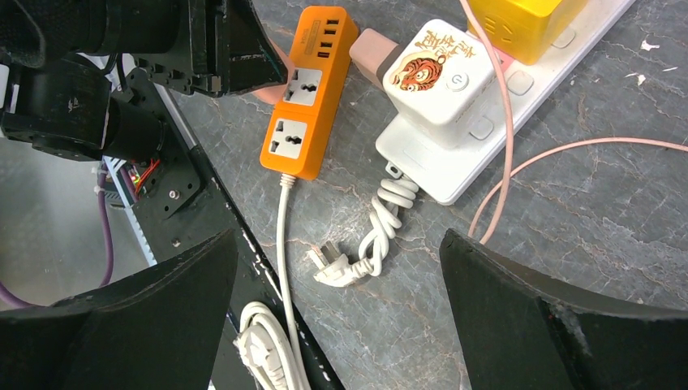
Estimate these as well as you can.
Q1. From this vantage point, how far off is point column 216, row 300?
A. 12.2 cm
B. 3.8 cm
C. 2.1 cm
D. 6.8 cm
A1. A

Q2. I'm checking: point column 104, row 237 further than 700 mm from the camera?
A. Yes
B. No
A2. B

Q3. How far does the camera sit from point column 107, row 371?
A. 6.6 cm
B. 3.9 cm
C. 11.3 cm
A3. A

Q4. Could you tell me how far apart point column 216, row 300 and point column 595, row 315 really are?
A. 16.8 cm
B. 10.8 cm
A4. B

